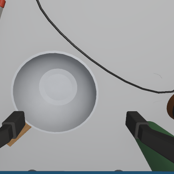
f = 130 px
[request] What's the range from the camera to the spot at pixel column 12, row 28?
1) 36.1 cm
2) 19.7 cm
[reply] 2
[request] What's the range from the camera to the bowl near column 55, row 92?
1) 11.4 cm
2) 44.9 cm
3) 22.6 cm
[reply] 3
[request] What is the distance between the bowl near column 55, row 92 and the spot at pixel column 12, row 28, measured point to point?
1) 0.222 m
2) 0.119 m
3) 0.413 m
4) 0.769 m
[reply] 2
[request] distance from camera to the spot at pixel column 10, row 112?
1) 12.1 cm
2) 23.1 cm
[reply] 2
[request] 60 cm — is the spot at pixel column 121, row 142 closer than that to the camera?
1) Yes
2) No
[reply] 1
